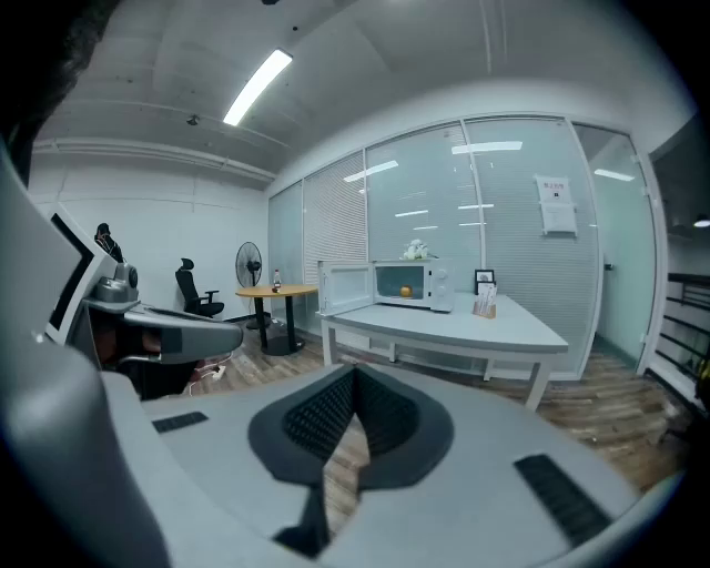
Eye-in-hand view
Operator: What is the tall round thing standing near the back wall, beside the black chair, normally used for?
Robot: It is a fan, which is used to move air and keep people cool.
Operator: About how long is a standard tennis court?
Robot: A standard tennis court is about 23.8 metres (78 feet) long.
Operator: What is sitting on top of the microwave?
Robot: A bunch of white flowers is on top of the microwave.
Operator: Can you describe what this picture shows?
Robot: A fisheye view from a robot shows an office-like room with a dark gripper in front, a white table holding an open microwave, a small round table, a black chair and frosted glass partitions.
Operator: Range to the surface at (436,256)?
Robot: 4.5ft
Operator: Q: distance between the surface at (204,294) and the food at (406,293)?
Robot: 10.2ft
